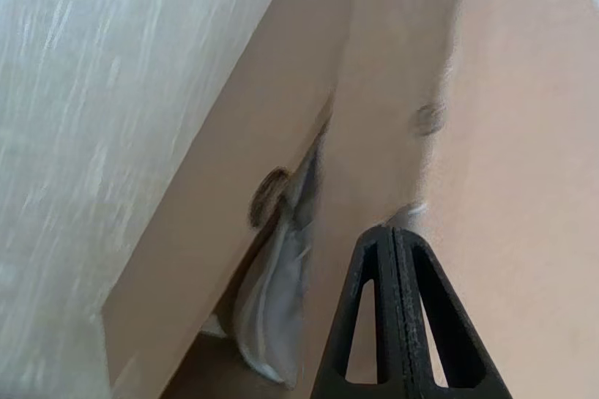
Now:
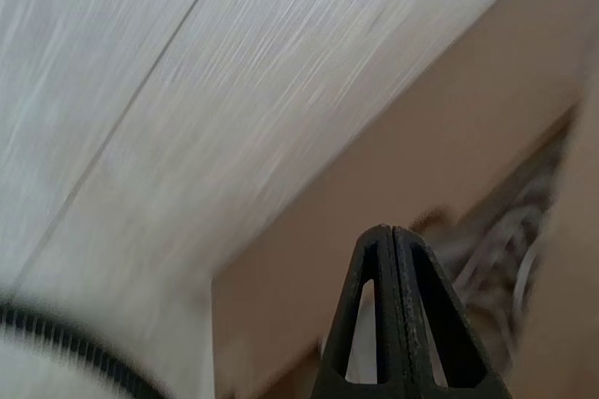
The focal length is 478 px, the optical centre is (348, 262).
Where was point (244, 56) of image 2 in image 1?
[6, 43]
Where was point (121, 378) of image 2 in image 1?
out of view
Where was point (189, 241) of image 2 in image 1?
[40, 268]
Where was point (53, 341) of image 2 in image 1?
out of view
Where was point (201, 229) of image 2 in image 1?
[47, 252]
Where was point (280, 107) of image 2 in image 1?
[78, 92]
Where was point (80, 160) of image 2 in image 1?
out of view
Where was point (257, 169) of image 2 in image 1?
[82, 168]
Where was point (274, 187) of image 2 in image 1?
[110, 182]
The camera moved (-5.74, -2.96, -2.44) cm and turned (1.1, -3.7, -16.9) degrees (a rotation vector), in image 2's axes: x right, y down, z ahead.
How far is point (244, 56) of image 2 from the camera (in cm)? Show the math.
Same point in image 1: (6, 43)
Lens distortion: small
Without the rotation = (6, 43) rotated by (-1.1, 3.7, 16.9) degrees = (125, -19)
Disparity in x = 125 - 244 = -119 px
Pixels from centre = 125 - 348 = -223 px
Depth = (focal length * move right - pixels from centre * move ahead) / disparity = (478 * (-5.74) - (-223) * (-2.44)) / (-119) = (-2743.72 - 544.12) / (-119) = -3287.84 / (-119) = 27.6 cm
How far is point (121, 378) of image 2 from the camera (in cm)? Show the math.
Same point in image 1: out of view, so can't triangulate
Depth by eye: about 32.5 cm
